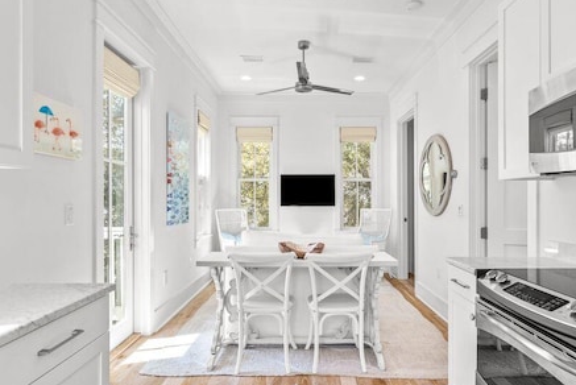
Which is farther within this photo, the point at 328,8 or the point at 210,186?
the point at 210,186

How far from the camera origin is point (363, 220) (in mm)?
6192

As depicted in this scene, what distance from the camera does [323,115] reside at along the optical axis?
663 cm

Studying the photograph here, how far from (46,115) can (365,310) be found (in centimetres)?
247

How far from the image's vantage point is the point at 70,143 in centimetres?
243

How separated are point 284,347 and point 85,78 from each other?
2270 millimetres

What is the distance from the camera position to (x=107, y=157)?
3.20 metres

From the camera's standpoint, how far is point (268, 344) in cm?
325

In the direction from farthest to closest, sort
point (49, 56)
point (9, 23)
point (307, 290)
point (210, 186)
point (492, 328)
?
point (210, 186)
point (307, 290)
point (49, 56)
point (492, 328)
point (9, 23)

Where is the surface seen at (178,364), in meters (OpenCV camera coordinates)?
(-0.78, 1.23, 2.92)

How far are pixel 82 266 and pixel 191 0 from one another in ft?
7.72

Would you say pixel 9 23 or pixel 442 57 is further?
pixel 442 57

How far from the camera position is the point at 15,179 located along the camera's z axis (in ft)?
6.51

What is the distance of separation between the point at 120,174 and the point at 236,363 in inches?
69.7

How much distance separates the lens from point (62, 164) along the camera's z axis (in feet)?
7.76

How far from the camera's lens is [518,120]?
2.10m

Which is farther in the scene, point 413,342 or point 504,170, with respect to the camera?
point 413,342

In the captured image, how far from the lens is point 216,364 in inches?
114

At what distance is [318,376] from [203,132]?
12.6ft

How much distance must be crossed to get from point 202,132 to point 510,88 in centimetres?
417

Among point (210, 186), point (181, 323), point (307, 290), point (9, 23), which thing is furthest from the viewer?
point (210, 186)

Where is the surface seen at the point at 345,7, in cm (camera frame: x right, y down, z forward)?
(52, -164, 362)

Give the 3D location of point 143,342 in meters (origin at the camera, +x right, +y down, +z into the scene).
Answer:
(-1.19, 1.23, 3.37)
